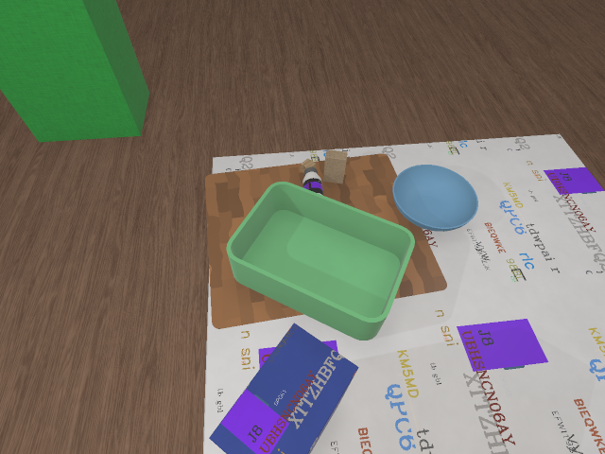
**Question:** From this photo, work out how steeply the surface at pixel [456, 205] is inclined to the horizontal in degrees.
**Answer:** 33 degrees

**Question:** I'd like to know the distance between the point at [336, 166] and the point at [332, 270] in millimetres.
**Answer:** 236mm

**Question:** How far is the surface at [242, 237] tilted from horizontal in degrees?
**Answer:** 89 degrees

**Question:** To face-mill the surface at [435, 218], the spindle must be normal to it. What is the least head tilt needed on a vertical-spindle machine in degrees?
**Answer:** 1 degree

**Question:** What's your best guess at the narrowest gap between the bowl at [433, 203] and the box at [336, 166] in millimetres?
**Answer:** 109mm

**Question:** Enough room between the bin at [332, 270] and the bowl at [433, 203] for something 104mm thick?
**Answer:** No

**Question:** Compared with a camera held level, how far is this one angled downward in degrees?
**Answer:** 54 degrees

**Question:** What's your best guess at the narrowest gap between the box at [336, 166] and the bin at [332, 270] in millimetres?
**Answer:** 107mm

